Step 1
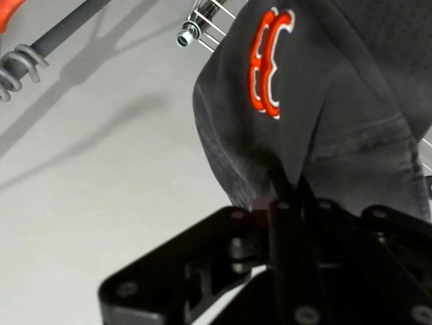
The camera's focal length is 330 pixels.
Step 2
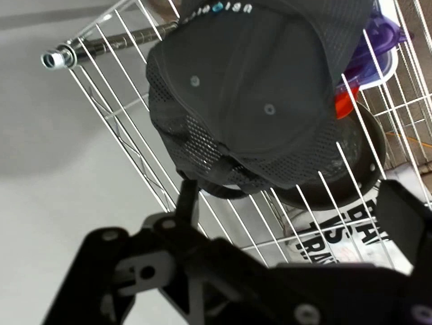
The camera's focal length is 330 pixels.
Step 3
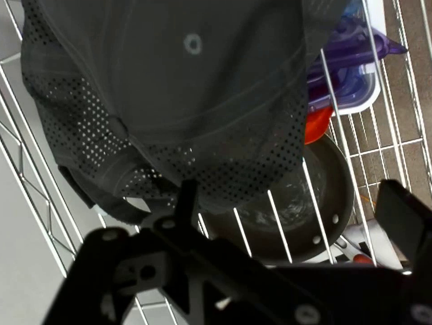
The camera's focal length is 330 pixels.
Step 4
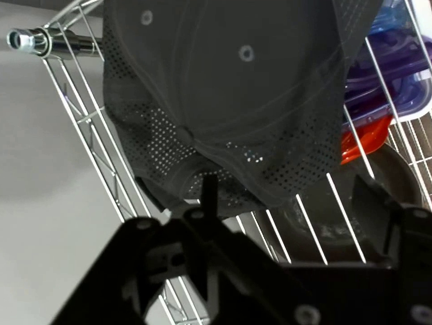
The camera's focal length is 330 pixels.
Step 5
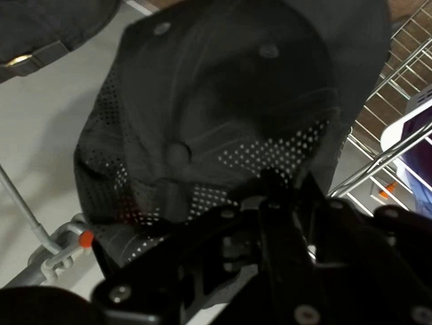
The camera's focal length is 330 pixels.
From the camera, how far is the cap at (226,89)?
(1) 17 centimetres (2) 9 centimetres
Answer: 1
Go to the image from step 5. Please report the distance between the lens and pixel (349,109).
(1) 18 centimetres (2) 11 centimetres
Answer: 1
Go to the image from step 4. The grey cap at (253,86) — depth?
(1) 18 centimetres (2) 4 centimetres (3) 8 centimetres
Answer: 1
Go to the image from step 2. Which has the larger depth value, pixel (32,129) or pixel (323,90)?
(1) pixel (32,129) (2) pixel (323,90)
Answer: 1
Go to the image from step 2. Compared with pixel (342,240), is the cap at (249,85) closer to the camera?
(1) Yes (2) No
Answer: 1
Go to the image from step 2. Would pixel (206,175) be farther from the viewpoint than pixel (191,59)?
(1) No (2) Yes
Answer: 2
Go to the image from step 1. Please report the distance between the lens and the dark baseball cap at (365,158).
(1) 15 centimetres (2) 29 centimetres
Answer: 1
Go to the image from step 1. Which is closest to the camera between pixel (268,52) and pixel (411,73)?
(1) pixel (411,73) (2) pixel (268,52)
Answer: 1
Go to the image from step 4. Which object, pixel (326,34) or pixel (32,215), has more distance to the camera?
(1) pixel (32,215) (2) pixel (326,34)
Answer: 1
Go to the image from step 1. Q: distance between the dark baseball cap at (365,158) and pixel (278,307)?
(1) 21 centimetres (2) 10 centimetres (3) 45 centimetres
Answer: 2
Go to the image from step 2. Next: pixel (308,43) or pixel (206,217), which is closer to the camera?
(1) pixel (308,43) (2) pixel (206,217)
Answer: 1
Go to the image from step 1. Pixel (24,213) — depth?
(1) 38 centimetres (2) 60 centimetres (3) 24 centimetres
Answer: 2
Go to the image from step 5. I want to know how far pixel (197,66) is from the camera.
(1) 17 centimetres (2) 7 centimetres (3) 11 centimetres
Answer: 1
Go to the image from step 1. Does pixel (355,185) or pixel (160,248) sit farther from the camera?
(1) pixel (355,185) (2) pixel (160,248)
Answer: 1
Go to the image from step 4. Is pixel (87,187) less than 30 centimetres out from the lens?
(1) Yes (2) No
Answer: 2
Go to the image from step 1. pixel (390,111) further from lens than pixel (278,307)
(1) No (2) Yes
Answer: 2
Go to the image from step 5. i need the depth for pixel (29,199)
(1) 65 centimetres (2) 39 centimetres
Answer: 1
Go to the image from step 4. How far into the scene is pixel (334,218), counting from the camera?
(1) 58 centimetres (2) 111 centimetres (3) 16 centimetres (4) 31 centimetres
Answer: 1
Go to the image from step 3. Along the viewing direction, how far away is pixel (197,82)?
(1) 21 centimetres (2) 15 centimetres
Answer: 2
